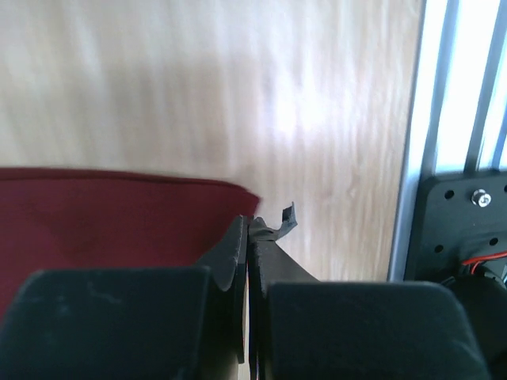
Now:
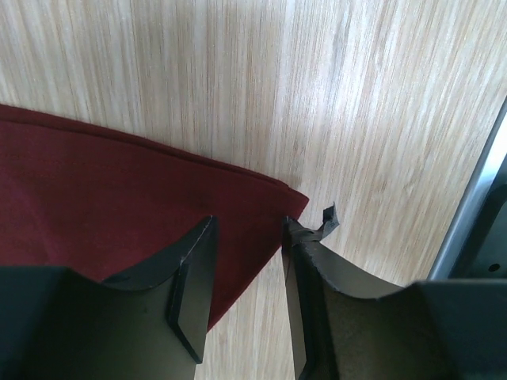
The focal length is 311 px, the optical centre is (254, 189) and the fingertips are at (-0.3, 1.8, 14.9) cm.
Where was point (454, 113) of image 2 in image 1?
[372, 127]
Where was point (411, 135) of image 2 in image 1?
[343, 149]
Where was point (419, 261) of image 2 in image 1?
[377, 252]
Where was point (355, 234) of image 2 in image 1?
[316, 236]
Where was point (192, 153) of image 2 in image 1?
[167, 176]
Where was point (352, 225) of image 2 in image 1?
[311, 228]
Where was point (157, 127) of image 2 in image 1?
[135, 160]
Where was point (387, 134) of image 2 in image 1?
[323, 151]
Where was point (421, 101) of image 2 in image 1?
[344, 122]
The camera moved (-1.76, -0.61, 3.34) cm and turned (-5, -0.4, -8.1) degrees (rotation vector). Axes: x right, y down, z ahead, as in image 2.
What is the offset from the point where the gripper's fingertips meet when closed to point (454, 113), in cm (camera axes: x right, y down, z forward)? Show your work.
Match in image 1: (372, 127)
Lens distortion: small
Corrected for the turn = (372, 127) rotated by (5, 0.4, 8.1) degrees = (386, 116)
Disparity in x = 386 − 454 = -68 px
Pixels from centre = 386 − 254 = 132 px
Depth = (focal length × move right − pixels from centre × move ahead) / disparity = (311 × (-1.76) − 132 × 3.34) / (-68) = (-547.36 − 440.88) / (-68) = -988.24 / (-68) = 14.5 cm
Right of the camera = (x − centre x) × depth / focal length = (454 − 254) × 14.5 / 311 = 9.3 cm
Down from the camera = (y − centre y) × depth / focal length = (113 − 189) × 14.5 / 311 = -3.5 cm
Offset = (right, down, depth) − fingertips = (9.3, -3.5, 14.5) − (-0.3, 1.8, 14.9) = (9.6, -5.3, -0.4) cm
Between the fingers? no
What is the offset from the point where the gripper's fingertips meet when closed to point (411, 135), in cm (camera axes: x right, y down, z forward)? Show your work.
Match in image 1: (343, 149)
Lens distortion: small
Corrected for the turn = (343, 149) rotated by (5, 0.4, 8.1) degrees = (353, 134)
Disparity in x = 353 − 411 = -58 px
Pixels from centre = 353 − 254 = 99 px
Depth = (focal length × move right − pixels from centre × move ahead) / disparity = (311 × (-1.76) − 99 × 3.34) / (-58) = (-547.36 − 330.66) / (-58) = -878.02 / (-58) = 15.1 cm
Right of the camera = (x − centre x) × depth / focal length = (411 − 254) × 15.1 / 311 = 7.6 cm
Down from the camera = (y − centre y) × depth / focal length = (135 − 189) × 15.1 / 311 = -2.6 cm
Offset = (right, down, depth) − fingertips = (7.6, -2.6, 15.1) − (-0.3, 1.8, 14.9) = (7.9, -4.4, 0.2) cm
Between the fingers? no
